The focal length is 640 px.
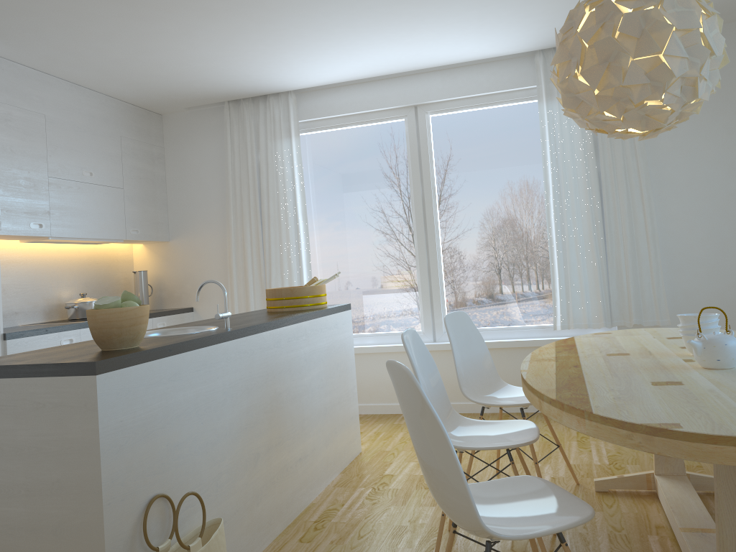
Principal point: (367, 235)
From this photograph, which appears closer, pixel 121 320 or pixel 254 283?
pixel 121 320

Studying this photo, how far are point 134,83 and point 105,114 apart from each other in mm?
406

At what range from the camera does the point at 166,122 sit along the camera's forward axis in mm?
5760

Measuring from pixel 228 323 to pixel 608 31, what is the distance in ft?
6.14

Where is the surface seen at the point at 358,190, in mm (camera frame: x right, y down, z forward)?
(-81, -383, 5326)

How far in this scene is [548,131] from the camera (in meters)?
4.75

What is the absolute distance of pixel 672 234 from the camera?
4.55 meters

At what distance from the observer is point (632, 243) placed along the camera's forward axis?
14.9 ft

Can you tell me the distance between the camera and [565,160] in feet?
15.4

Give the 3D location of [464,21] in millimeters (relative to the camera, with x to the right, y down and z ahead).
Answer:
(621, -1379, 4088)

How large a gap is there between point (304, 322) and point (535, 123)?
263 centimetres

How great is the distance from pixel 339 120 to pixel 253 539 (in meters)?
3.53

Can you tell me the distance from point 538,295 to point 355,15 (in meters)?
2.49

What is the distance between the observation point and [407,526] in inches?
112

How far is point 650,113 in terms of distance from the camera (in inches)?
92.3

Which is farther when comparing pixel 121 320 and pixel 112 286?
pixel 112 286

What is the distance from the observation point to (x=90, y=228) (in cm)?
475

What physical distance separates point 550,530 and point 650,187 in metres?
3.52

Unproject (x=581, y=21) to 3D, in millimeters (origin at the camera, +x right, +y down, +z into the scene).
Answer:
(802, -808, 2395)

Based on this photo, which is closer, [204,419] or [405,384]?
[405,384]

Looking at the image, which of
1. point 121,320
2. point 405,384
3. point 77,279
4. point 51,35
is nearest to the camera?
point 405,384

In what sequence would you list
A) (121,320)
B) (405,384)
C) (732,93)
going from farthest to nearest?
(732,93), (121,320), (405,384)

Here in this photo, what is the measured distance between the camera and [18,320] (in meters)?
4.52
